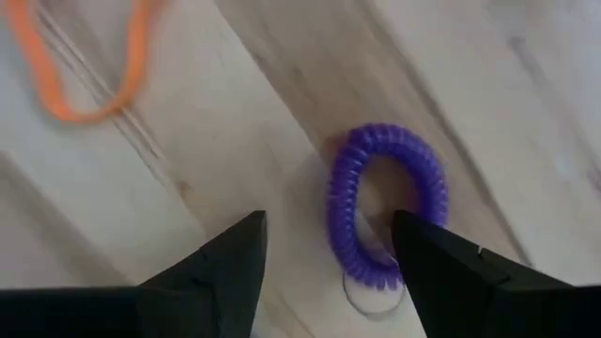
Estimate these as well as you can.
Tell me the distance from the camera to the surface at (442, 272). A rough figure will do. 7 cm
What depth would a depth sensor at the camera report for the surface at (247, 308)? A rough figure will do. 8 cm
For this image, determine the depth of the surface at (60, 60). A rough figure will do. 10 cm
i need the depth for the surface at (241, 189)
A rough figure will do. 11 cm
What's the depth of the surface at (161, 199) in this frame? A rough figure will do. 11 cm
How far back from the lens is the surface at (572, 113)? A rough figure will do. 11 cm
camera to the surface at (167, 204) distance pls
A rough figure will do. 11 cm
